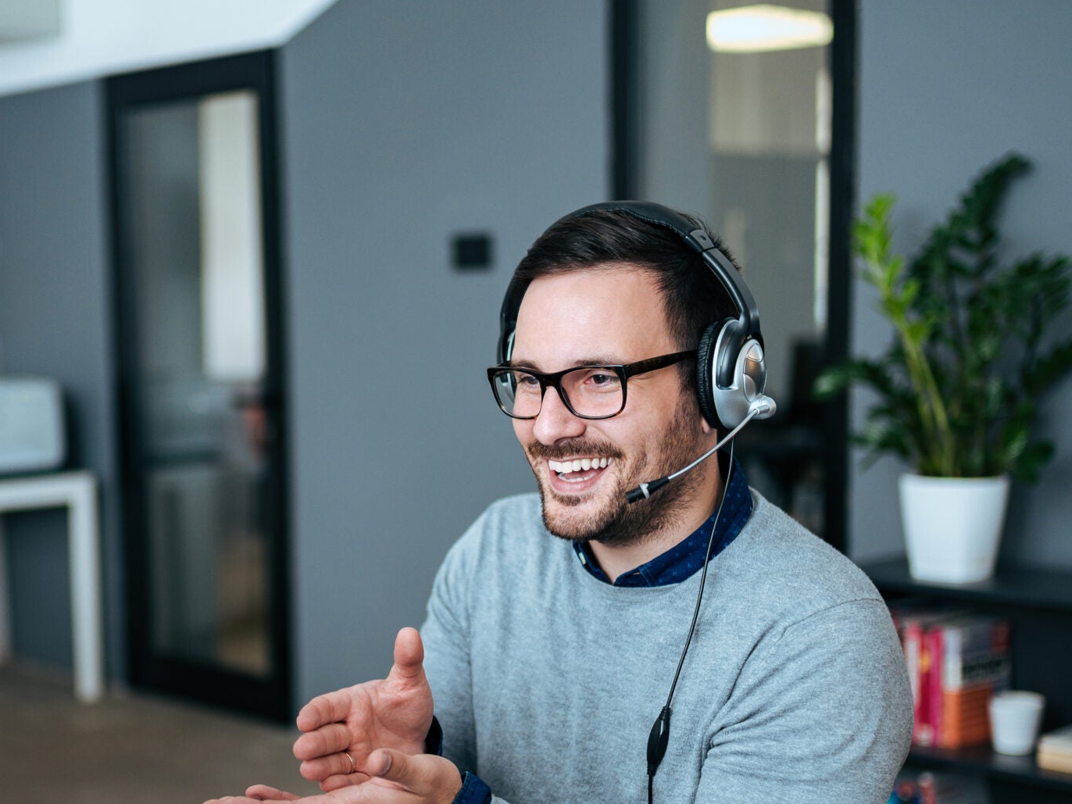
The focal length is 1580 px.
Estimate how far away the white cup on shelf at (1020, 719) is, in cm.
296.1
